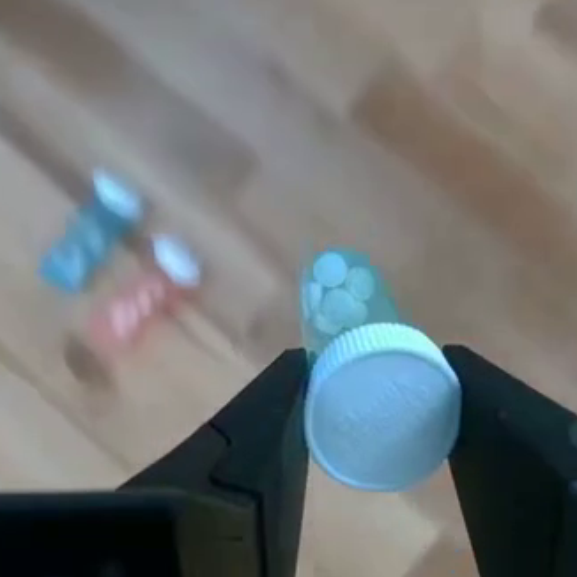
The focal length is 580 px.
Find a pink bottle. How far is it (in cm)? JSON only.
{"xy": [154, 292], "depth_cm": 31.6}
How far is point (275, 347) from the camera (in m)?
0.31
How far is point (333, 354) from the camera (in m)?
0.09
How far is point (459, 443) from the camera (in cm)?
9.0
